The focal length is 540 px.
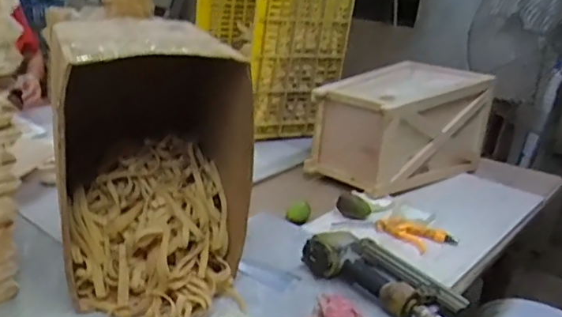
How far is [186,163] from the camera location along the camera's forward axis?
2.872 ft

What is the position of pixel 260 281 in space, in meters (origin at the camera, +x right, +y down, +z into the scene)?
(-0.035, 0.205, 0.906)

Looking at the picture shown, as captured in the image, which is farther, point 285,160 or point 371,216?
point 285,160

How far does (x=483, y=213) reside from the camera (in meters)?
1.545

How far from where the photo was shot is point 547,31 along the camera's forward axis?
166.3 cm

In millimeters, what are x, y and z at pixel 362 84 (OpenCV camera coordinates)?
(215, -201, 1513)

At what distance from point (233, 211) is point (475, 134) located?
79.0 cm

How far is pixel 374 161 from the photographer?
4.000ft

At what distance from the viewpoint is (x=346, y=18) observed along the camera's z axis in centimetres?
147.9

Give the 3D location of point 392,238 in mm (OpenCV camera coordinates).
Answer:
(211, 155, 1088)

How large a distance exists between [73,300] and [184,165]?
0.273 meters

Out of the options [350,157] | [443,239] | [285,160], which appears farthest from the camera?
[285,160]

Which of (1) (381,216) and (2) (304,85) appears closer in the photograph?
(1) (381,216)

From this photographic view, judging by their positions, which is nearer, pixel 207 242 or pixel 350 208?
pixel 207 242

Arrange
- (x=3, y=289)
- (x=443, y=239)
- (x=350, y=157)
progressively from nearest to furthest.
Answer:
(x=3, y=289) → (x=443, y=239) → (x=350, y=157)

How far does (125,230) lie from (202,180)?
146 millimetres

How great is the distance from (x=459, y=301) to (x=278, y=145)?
684 mm

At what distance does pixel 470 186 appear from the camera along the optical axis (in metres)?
1.500

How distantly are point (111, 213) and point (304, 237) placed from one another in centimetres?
39.6

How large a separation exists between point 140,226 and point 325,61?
854mm

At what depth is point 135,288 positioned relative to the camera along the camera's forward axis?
80.5 cm

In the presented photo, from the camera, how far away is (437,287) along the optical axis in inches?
36.33

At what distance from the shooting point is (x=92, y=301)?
77.3 centimetres
